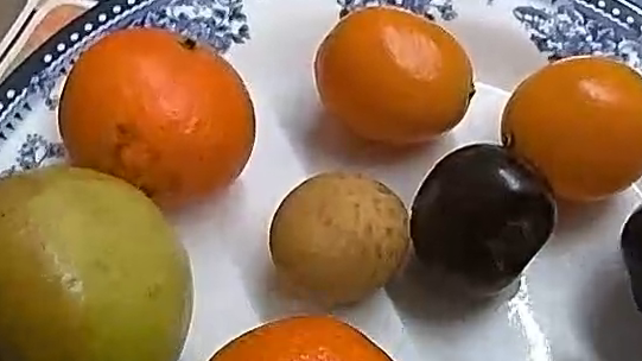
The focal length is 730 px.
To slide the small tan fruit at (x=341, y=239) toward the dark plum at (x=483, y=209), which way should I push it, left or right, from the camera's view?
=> right
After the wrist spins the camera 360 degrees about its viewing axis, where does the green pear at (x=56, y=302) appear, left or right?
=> left
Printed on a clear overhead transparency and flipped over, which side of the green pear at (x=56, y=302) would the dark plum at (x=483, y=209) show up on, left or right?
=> left
